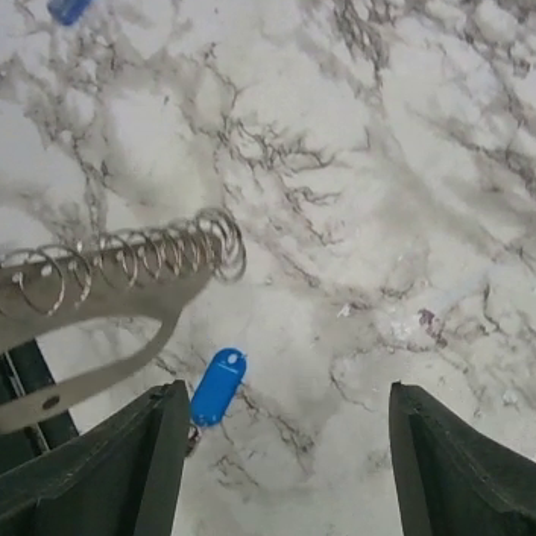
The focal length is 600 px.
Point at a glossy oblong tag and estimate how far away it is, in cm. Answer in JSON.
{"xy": [223, 374], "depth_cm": 34.8}
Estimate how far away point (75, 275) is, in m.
0.202
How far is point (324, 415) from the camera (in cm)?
32.7
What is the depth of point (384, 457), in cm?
31.1
